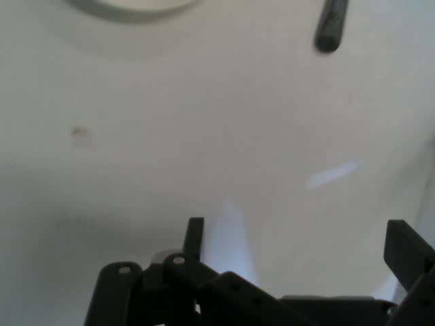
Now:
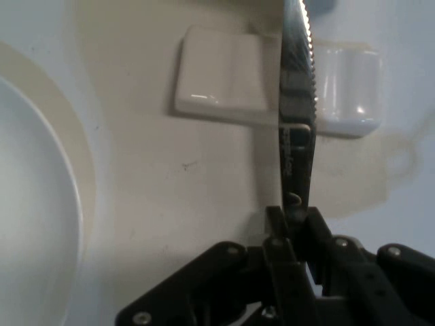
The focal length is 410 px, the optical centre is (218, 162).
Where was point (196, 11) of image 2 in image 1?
out of view
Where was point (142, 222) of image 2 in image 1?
out of view
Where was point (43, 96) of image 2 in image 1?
out of view
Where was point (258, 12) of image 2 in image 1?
out of view
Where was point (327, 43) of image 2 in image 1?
out of view
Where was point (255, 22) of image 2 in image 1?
out of view
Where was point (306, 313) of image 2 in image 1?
on the gripper
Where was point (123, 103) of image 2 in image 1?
out of view
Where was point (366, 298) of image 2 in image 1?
on the gripper
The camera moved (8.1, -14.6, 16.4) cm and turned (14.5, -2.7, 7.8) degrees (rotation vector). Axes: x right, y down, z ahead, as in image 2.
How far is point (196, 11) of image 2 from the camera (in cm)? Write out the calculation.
Same point in image 1: out of view, so can't triangulate
Estimated depth ≈ 21.8 cm
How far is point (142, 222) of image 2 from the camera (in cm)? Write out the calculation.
Same point in image 1: out of view, so can't triangulate
Estimated depth ≈ 20.4 cm
